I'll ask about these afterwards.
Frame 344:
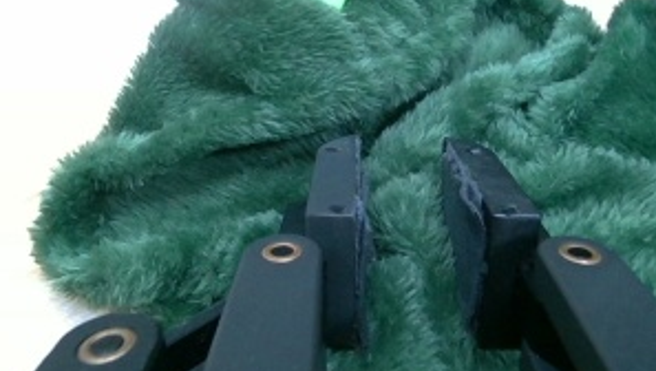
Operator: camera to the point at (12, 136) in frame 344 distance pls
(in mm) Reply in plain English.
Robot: It's about 118 mm away.
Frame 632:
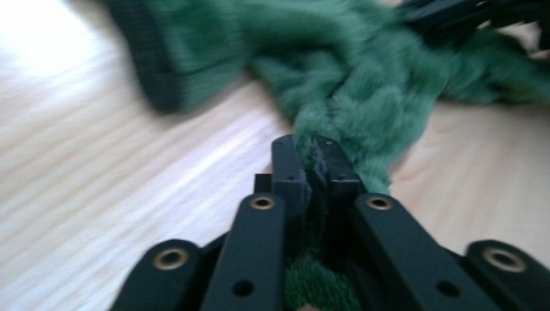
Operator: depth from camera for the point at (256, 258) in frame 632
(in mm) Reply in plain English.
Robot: About 57 mm from the camera.
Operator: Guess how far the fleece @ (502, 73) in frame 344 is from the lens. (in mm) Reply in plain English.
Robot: Looks like 108 mm.
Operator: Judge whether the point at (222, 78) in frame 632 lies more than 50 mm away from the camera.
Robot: Yep
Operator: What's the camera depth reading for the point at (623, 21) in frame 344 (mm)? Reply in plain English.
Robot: About 110 mm from the camera.
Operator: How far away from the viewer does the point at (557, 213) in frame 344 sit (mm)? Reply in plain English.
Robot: Looks like 96 mm.
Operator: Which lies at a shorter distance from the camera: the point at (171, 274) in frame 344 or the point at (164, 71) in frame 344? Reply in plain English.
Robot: It's the point at (171, 274) in frame 344.
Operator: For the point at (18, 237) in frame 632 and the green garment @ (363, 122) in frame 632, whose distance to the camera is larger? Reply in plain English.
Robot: The green garment @ (363, 122) in frame 632 is farther.
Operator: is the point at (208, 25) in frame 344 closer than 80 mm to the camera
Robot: Nope
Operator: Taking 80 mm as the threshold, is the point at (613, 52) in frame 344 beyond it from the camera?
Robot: Yep
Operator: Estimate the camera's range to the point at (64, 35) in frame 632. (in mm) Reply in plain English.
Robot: Its depth is about 129 mm.
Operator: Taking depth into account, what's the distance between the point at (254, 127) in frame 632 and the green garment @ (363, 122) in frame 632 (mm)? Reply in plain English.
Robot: Approximately 46 mm.
